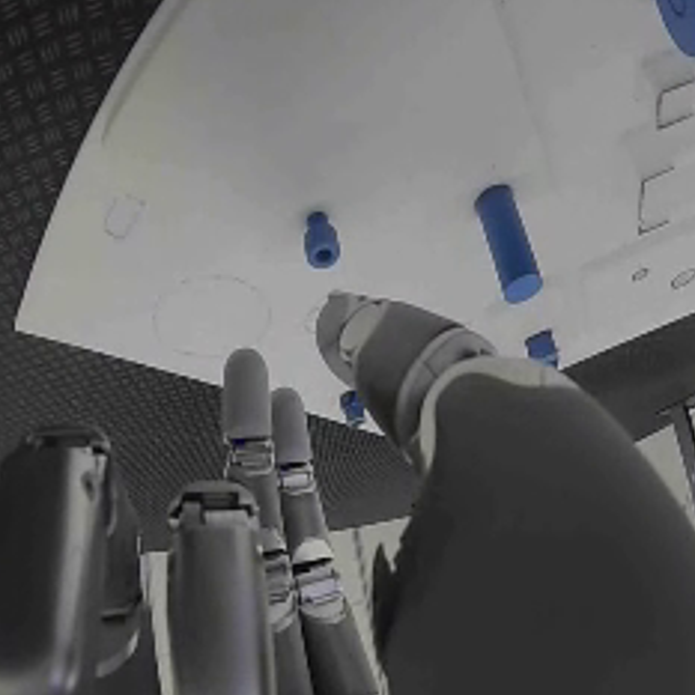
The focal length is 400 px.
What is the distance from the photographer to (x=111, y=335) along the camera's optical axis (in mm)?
206

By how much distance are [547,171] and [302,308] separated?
0.138 m

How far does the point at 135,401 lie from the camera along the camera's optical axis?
0.273 meters

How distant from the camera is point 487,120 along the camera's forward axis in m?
0.148

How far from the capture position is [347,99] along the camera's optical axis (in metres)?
0.137

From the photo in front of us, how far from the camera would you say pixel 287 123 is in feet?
0.460

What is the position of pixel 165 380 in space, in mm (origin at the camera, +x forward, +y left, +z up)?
(262, 124, -13)

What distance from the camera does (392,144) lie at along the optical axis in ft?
0.507

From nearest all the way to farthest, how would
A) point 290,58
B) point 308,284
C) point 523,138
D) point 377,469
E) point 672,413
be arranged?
1. point 290,58
2. point 523,138
3. point 308,284
4. point 377,469
5. point 672,413

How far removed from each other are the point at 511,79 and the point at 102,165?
0.147 metres

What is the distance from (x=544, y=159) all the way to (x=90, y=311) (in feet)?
0.726

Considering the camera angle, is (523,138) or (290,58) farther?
(523,138)

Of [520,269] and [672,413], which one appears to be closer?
[520,269]

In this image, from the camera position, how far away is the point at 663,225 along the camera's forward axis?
0.198m

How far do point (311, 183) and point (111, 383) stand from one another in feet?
0.583

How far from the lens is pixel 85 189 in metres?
0.137

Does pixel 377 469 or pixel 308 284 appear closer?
pixel 308 284

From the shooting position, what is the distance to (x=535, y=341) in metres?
0.286

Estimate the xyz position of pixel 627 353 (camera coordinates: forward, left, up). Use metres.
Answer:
(0.387, -0.311, 0.011)

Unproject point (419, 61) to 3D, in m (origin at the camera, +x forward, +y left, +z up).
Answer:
(0.128, -0.022, 0.079)

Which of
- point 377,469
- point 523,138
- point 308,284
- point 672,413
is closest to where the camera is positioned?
point 523,138

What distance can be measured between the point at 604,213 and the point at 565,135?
62mm

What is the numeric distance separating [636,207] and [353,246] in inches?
6.19
